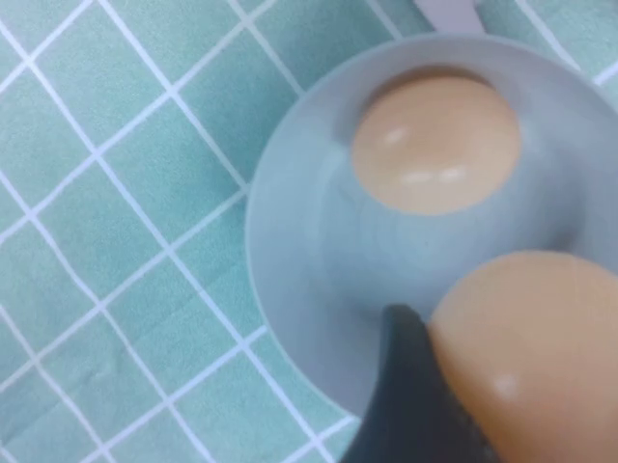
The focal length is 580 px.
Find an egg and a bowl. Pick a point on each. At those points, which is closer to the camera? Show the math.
Egg: at (541, 357), depth ≈ 9.3 cm
Bowl: at (289, 212), depth ≈ 20.6 cm
Depths: 9.3 < 20.6
Closer: egg
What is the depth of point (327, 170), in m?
0.214
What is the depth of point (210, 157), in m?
0.230
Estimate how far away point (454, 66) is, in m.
0.178
